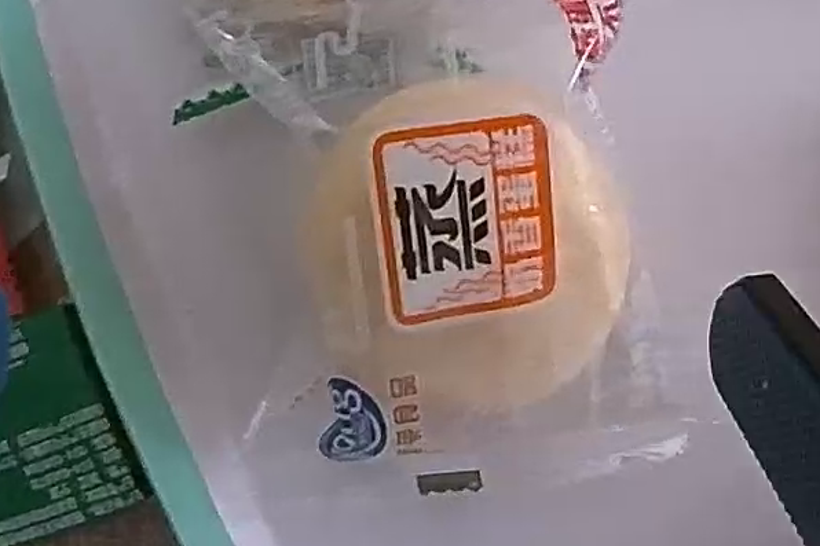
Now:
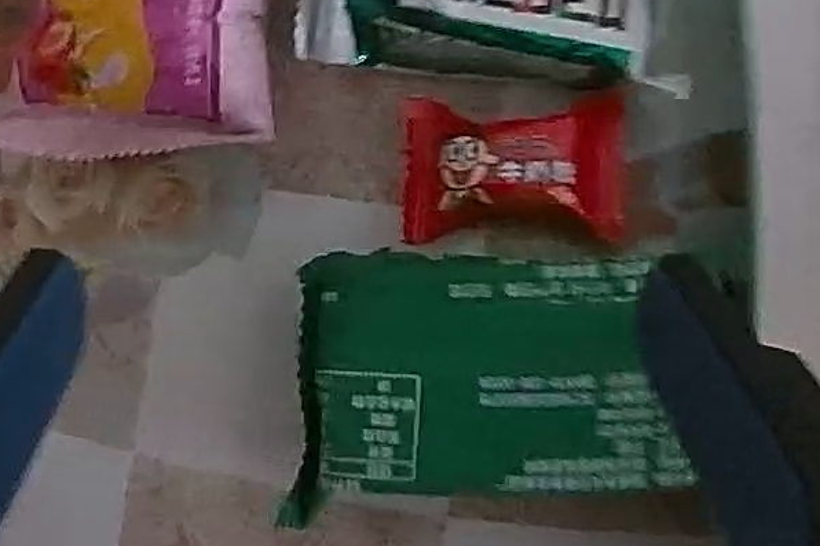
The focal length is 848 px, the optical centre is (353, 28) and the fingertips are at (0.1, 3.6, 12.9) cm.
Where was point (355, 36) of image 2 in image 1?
out of view
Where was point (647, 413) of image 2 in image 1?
[59, 459]
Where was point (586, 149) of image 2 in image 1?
out of view
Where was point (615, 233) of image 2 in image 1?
[18, 306]
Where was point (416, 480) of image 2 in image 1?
out of view
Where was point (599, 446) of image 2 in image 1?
[38, 496]
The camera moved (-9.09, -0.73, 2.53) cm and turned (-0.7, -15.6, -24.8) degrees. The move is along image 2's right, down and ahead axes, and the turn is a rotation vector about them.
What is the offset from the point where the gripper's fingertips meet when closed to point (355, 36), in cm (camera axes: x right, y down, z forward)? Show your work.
In image 1: out of view, so can't triangulate
Estimated depth ≈ 16.4 cm
Right of the camera = (x − centre x) × depth / focal length = (355 − 353) × 16.4 / 848 = 0.0 cm
Down from the camera = (y − centre y) × depth / focal length = (36 − 28) × 16.4 / 848 = 0.2 cm
Offset = (right, down, depth) − fingertips = (0.0, 0.2, 16.4) − (0.1, 3.6, 12.9) = (-0.1, -3.4, 3.5) cm
If I closed now, would that point be between the fingertips? no
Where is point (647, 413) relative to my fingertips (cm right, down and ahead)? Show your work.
In image 1: (59, 459)
Lens distortion: too large to triangulate
Estimated depth ≈ 12.0 cm
Right of the camera ≈ 4.7 cm
Down from the camera ≈ 6.2 cm
Offset = (right, down, depth) − fingertips = (4.7, 6.2, 12.0) − (0.1, 3.6, 12.9) = (4.6, 2.6, -0.9) cm
If I closed now, would that point be between the fingertips? no
